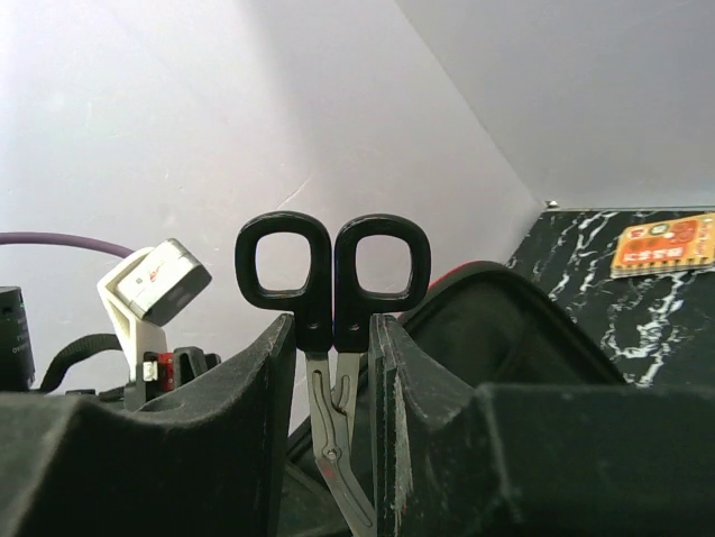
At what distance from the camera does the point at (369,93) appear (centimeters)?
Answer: 61.2
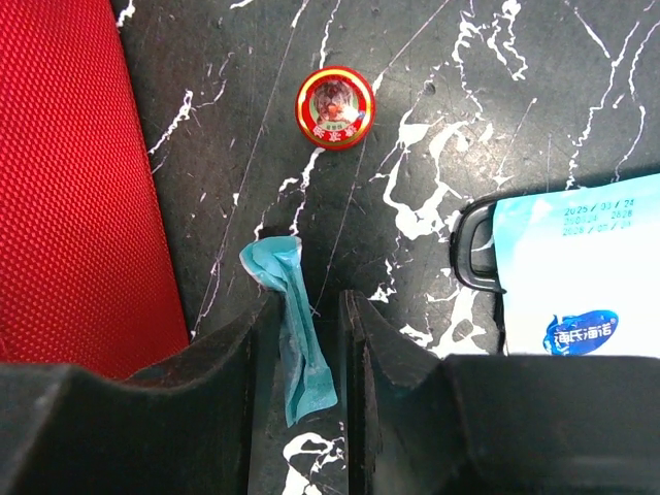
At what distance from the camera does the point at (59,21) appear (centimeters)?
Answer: 11.0
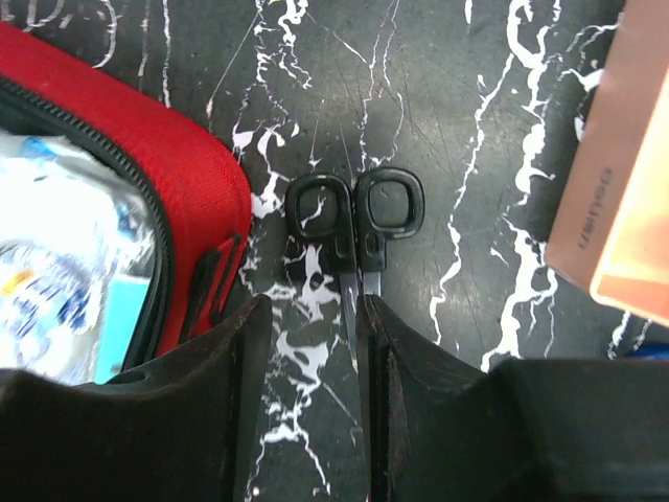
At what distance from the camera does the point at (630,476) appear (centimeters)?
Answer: 2.9
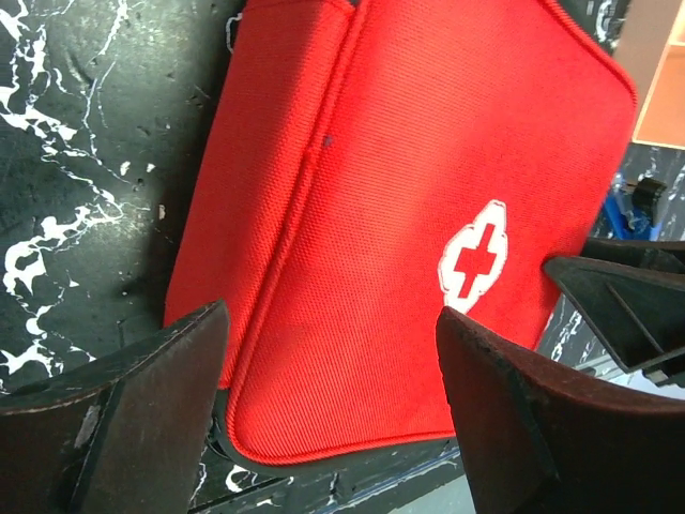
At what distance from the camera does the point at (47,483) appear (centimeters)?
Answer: 6.0
